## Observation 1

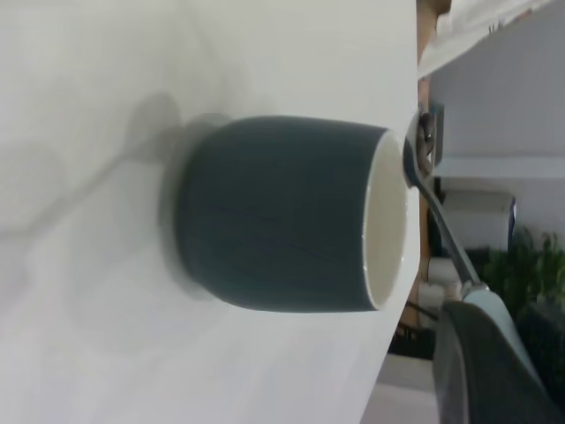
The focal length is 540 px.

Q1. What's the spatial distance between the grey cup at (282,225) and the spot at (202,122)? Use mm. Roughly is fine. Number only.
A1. 78

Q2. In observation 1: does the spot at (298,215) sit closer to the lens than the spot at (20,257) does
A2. no

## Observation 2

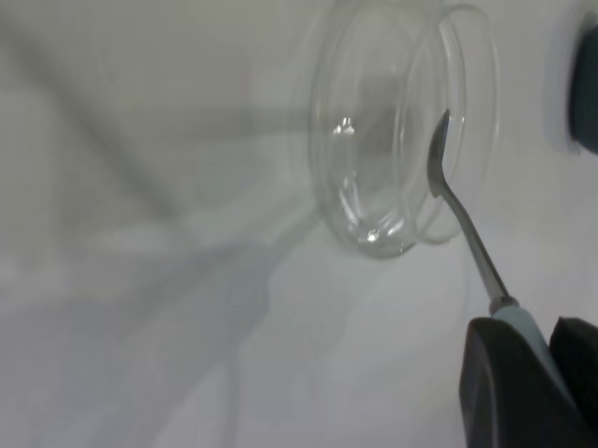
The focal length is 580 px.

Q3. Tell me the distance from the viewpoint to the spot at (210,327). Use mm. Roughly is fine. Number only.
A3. 160

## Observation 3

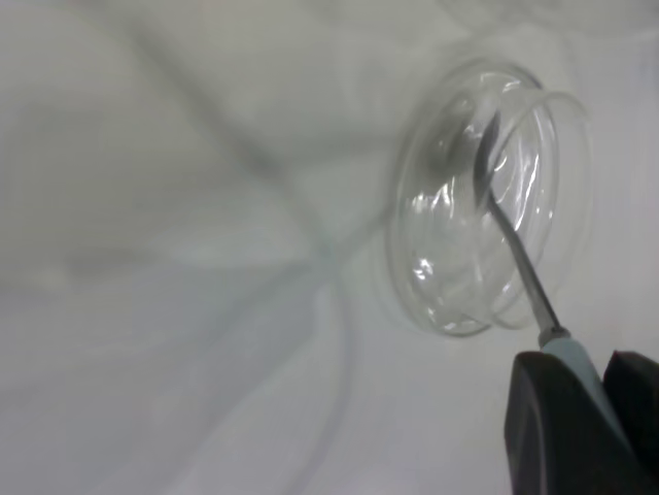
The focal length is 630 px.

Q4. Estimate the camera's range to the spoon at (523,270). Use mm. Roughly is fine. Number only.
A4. 271

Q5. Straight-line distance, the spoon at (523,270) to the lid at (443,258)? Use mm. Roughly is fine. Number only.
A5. 65

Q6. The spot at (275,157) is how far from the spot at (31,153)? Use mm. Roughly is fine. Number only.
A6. 58

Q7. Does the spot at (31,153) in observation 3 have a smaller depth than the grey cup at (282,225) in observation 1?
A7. yes

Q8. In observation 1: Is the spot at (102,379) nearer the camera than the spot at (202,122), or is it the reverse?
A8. spot at (102,379)

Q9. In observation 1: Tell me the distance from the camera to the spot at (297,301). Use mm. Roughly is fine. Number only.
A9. 228

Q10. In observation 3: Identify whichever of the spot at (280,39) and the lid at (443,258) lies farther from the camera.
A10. lid at (443,258)

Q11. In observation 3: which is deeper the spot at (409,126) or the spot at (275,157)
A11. spot at (409,126)

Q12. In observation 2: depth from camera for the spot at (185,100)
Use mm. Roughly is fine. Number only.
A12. 140

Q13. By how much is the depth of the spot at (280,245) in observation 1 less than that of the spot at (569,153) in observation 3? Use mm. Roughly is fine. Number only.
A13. 52

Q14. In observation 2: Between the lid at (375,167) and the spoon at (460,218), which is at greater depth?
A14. spoon

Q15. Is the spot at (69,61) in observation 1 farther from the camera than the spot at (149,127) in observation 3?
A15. yes

